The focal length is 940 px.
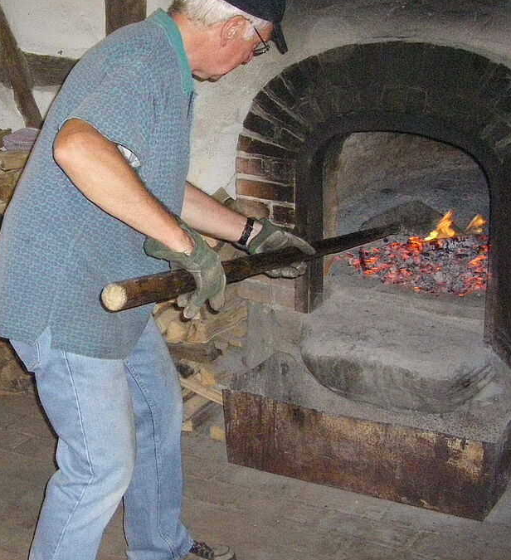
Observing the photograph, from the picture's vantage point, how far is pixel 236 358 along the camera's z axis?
14.5ft

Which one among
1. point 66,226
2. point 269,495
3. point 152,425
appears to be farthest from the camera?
point 269,495

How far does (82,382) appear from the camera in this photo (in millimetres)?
2567

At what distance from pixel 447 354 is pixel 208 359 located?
1.11 metres

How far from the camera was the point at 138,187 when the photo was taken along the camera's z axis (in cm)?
234

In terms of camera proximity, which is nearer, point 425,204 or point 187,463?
point 187,463

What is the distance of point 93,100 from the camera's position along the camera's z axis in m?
2.34

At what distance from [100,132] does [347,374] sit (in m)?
2.10

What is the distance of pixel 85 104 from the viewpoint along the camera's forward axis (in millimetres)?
2338

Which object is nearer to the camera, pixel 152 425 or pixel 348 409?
pixel 152 425

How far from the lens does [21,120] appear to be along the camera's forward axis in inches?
189

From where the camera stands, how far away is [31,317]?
2.53 m

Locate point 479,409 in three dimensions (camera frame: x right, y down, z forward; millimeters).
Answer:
(947, 548, 3967)

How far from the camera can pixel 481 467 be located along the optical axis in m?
3.36

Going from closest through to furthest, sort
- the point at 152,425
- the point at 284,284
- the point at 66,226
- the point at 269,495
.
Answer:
the point at 66,226 → the point at 152,425 → the point at 269,495 → the point at 284,284

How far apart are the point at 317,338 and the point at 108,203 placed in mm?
2067

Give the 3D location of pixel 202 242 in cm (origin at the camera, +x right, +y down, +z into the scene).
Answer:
(-14, -10, 256)

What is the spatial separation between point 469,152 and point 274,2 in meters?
1.56

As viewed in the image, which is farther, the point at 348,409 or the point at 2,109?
the point at 2,109

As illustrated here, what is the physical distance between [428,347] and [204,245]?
1.79 m

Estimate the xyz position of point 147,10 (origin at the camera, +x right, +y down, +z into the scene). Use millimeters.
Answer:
(-491, -1222, 4227)

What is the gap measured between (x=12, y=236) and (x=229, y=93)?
6.33 feet

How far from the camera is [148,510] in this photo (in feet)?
10.1
